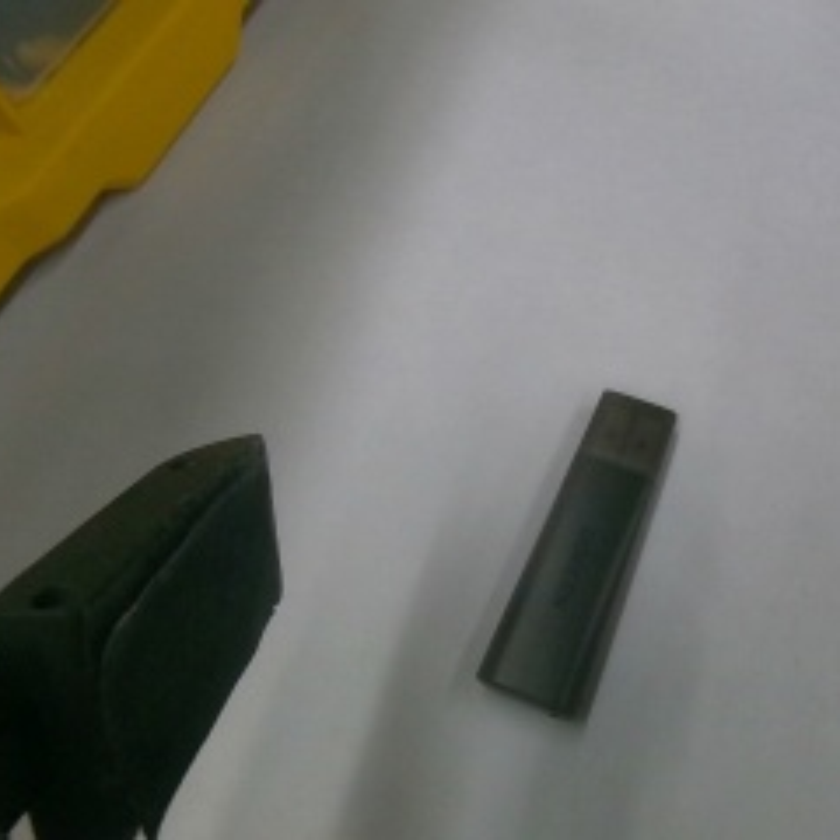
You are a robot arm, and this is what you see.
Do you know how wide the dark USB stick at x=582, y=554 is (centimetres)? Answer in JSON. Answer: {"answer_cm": 1.9}
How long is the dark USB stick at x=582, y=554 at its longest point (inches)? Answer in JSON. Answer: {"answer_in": 2.4}
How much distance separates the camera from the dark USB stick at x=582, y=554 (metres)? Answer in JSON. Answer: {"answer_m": 0.139}
